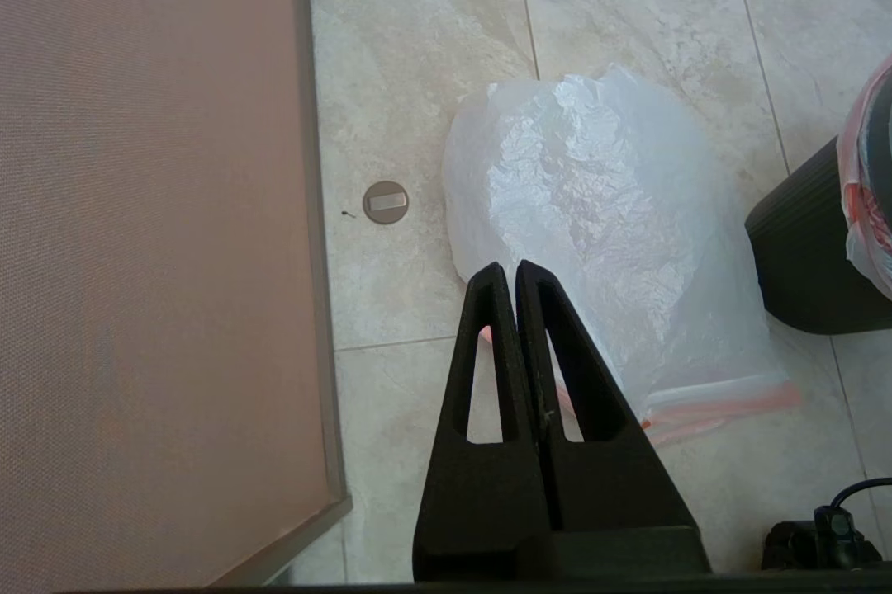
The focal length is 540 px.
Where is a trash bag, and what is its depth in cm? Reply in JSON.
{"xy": [589, 188], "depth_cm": 54.0}
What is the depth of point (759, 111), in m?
0.744
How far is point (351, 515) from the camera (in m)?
0.617
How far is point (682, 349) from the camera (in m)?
0.586
